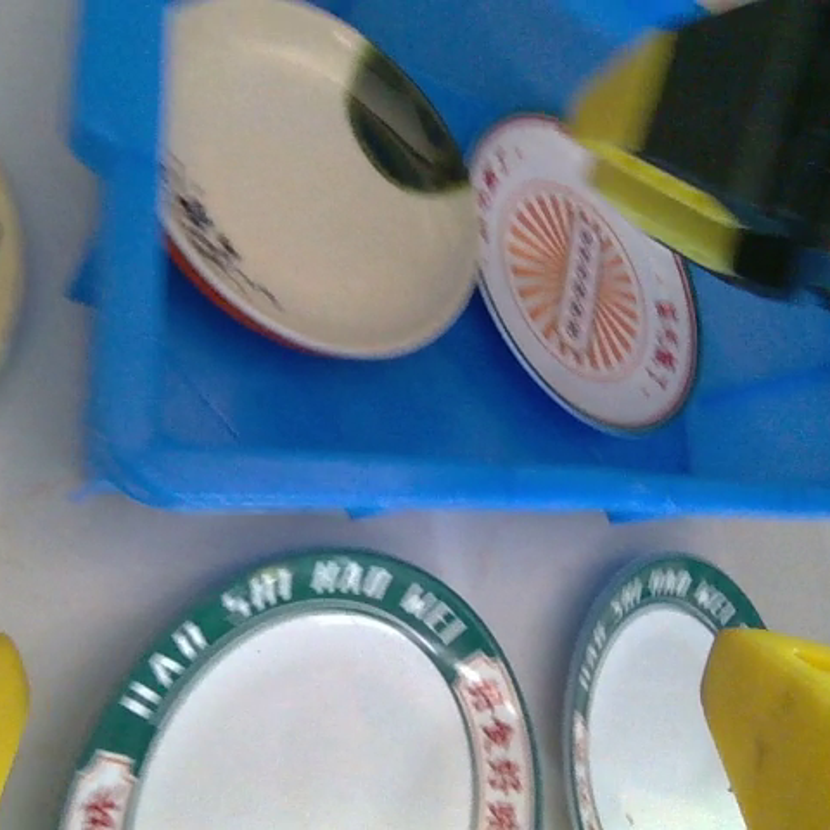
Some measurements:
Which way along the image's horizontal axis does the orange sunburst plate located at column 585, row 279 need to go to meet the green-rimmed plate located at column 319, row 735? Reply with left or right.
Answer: left
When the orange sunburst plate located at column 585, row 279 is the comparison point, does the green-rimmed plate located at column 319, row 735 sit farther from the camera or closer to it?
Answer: closer
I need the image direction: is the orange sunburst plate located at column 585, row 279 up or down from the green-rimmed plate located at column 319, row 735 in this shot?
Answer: up
